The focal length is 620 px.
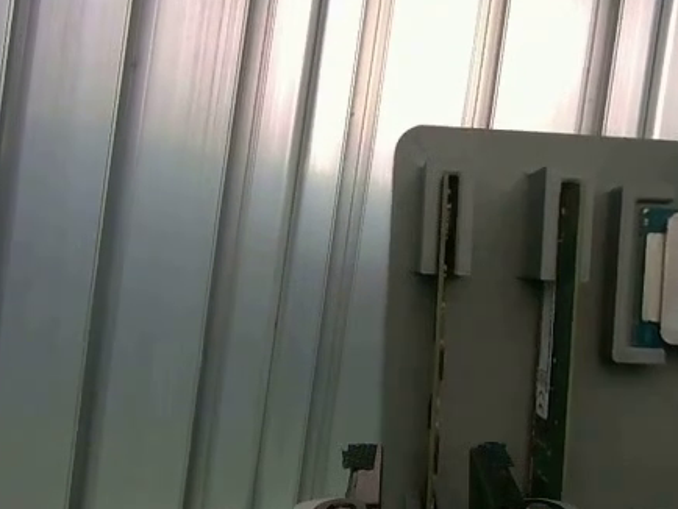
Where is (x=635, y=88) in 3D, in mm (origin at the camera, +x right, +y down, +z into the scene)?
(104, -59, 208)

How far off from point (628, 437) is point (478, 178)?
10.2cm

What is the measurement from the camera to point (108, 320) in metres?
0.219

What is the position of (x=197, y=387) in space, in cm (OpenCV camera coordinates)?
(-4.8, 4.6, 21.6)

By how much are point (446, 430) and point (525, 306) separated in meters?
0.049

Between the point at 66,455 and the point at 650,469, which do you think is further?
the point at 66,455

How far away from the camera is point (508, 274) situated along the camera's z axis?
20.2cm

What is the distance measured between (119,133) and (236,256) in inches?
2.31

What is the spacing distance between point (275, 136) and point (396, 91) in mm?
44

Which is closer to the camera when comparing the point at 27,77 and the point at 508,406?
the point at 508,406

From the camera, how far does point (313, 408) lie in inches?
8.40

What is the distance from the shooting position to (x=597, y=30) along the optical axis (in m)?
0.210

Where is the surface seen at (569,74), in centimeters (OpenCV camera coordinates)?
(8.1, -6.3, 21.0)

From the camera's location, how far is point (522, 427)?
0.657ft

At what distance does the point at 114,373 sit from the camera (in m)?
0.219

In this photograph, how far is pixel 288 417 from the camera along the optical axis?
214 millimetres

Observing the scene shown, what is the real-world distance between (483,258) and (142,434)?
0.433 feet

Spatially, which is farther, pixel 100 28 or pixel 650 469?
pixel 100 28

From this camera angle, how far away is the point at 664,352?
0.188 metres

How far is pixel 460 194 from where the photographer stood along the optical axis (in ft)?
0.606

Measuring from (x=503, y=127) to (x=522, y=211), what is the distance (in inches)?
1.23
